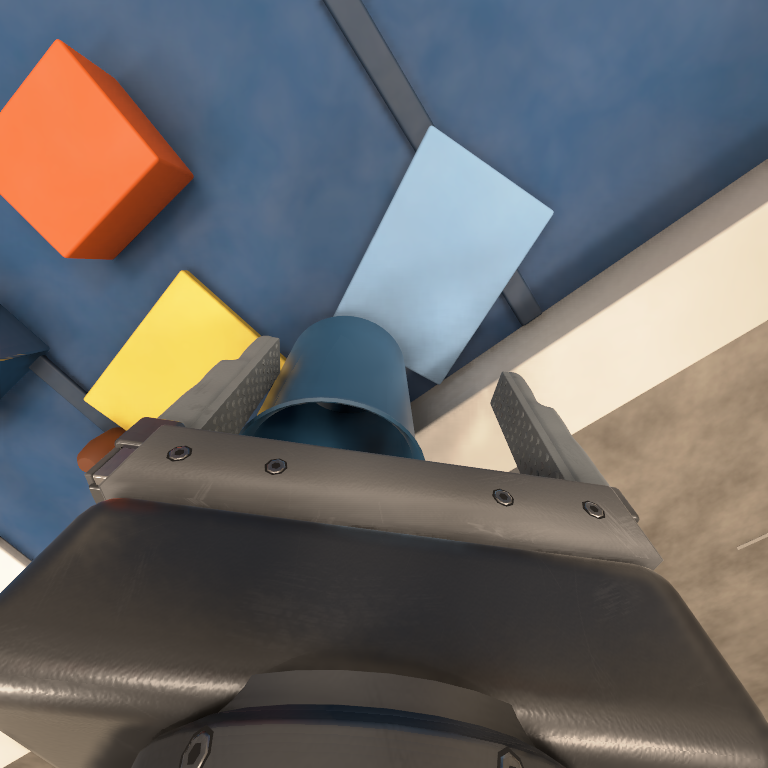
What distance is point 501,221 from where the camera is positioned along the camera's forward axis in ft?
0.645

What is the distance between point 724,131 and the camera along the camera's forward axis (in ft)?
0.617

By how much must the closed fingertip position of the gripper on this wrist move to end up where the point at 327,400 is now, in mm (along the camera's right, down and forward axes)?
(-24, 12, -43)

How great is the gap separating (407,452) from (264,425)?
75 millimetres

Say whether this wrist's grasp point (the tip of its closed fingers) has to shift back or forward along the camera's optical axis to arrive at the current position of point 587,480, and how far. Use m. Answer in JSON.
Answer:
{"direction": "back", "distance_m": 0.066}

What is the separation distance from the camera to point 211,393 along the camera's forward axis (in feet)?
0.358

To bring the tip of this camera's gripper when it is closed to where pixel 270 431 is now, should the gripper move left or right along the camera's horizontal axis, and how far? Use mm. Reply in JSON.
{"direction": "left", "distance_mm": 64}

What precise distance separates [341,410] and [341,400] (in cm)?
12.5

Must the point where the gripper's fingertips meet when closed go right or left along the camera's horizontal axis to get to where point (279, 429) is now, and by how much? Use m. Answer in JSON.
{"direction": "left", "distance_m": 0.063}

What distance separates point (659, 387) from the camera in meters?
1.147

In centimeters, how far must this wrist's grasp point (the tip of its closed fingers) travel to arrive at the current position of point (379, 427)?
6.7

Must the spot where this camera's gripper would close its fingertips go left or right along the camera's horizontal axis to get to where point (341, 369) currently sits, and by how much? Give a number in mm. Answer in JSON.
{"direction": "left", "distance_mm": 22}

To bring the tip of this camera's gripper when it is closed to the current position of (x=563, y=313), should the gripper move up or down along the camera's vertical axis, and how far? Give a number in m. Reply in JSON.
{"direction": "up", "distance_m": 0.038}

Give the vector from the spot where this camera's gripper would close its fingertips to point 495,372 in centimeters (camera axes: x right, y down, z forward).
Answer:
(6.5, -0.1, 3.2)

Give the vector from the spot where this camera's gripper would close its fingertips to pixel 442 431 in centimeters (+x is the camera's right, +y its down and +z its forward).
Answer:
(3.4, 3.6, 3.4)

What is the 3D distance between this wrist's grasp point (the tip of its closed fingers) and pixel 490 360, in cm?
8.5

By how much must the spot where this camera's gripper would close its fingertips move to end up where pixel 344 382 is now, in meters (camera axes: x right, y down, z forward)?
(-0.019, 0.006, -0.027)

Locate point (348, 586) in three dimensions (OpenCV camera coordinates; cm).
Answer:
(-0.6, 3.2, 5.0)

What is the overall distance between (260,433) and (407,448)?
75mm

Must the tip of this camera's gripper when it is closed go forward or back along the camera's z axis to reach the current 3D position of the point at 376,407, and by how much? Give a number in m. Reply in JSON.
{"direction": "back", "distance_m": 0.034}
